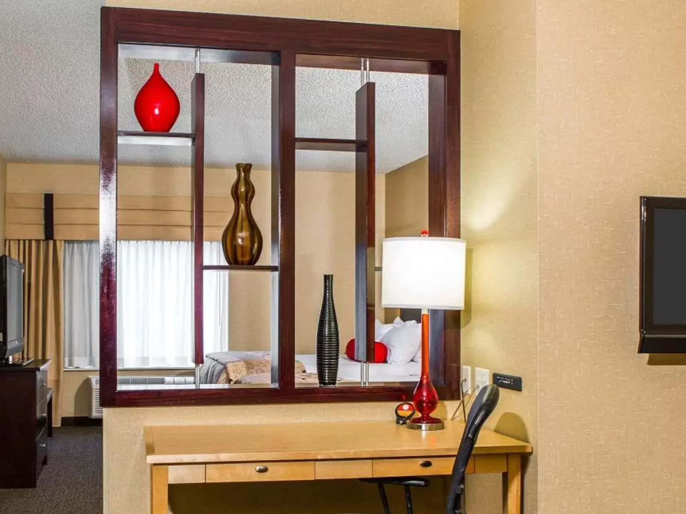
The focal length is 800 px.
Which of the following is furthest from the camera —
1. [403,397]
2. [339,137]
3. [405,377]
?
[339,137]

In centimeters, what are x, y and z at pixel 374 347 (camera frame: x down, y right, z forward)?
(47, 16, 415)

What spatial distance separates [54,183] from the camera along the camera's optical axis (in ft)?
25.2

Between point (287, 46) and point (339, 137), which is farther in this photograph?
point (339, 137)

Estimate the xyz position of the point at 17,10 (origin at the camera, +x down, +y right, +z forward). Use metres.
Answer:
(-1.17, -1.54, 3.72)

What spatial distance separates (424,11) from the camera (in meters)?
3.56

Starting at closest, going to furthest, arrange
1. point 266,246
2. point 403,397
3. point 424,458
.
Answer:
point 424,458, point 403,397, point 266,246

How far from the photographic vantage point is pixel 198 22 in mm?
3243

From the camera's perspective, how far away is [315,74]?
4863mm

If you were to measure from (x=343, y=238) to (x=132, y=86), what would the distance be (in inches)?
136

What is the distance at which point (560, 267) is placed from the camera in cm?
290

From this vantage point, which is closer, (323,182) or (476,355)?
(476,355)

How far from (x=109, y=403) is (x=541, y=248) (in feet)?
5.64

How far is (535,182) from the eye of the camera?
9.57ft

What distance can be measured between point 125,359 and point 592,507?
5691 mm

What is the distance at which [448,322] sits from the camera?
3.45 metres

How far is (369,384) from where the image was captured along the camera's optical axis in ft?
11.1

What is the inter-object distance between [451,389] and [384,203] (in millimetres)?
4932

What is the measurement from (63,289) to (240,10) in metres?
5.11

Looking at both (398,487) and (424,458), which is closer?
(424,458)

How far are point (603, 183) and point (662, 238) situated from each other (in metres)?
0.28

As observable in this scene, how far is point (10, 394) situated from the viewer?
16.6ft

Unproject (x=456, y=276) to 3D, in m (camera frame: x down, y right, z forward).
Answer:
(0.08, 0.43, 3.08)
